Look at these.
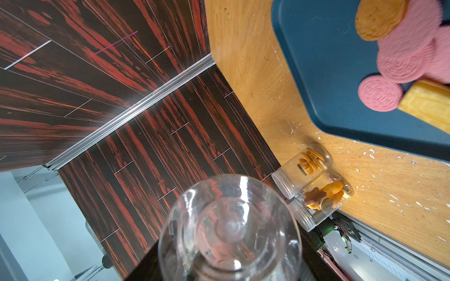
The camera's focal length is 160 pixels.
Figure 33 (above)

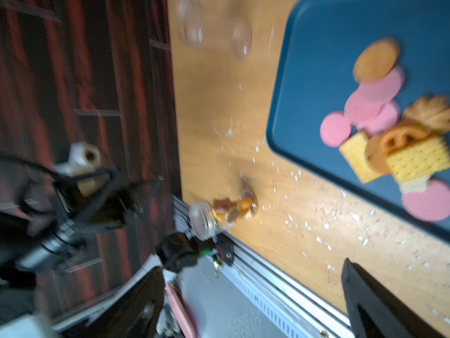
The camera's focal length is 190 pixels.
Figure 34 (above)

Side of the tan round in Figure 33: right.
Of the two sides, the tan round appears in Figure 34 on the right.
